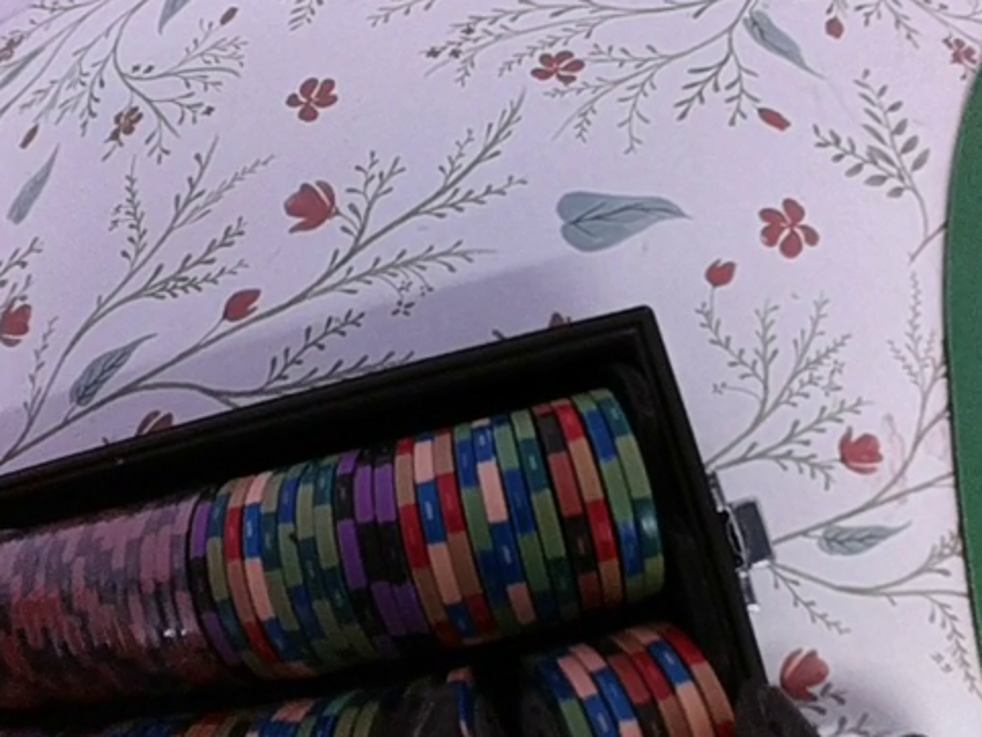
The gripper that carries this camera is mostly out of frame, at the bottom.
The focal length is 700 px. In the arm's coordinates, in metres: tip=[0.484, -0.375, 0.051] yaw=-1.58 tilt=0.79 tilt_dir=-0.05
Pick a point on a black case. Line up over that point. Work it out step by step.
Black case: at (615, 352)
Going straight down, the gripper lands at: (596, 714)
Offset right in the picture ≈ 0.004 m
Offset up in the picture ≈ 0.063 m
Picture right, in the arm's axes = (cos(yaw), sin(yaw)) = (cos(-1.58), sin(-1.58)) = (-0.009, -1.000)
Picture up, in the arm's axes = (-sin(yaw), cos(yaw)) = (1.000, -0.009)
Move = offset right * picture right + offset up * picture up = 0.004 * (-0.009, -1.000) + 0.063 * (1.000, -0.009) = (0.063, -0.005) m
New position = tip + move = (0.484, -0.375) + (0.063, -0.005) = (0.547, -0.380) m
Length of the move = sqrt(0.063^2 + (-0.005)^2) = 0.063 m
Lined up before moving (within 0.02 m)? 0.063 >= 0.02, so no
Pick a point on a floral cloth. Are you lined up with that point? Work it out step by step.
Floral cloth: at (348, 129)
Going straight down, the gripper lands at: (596, 714)
Offset right in the picture ≈ -0.068 m
Offset up in the picture ≈ 0.142 m
Picture right, in the arm's axes = (cos(yaw), sin(yaw)) = (cos(-1.58), sin(-1.58)) = (-0.009, -1.000)
Picture up, in the arm's axes = (-sin(yaw), cos(yaw)) = (1.000, -0.009)
Move = offset right * picture right + offset up * picture up = -0.068 * (-0.009, -1.000) + 0.142 * (1.000, -0.009) = (0.143, 0.067) m
New position = tip + move = (0.484, -0.375) + (0.143, 0.067) = (0.627, -0.308) m
Length of the move = sqrt(0.143^2 + 0.067^2) = 0.158 m
Lined up (within 0.02 m)? 0.158 >= 0.02, so no
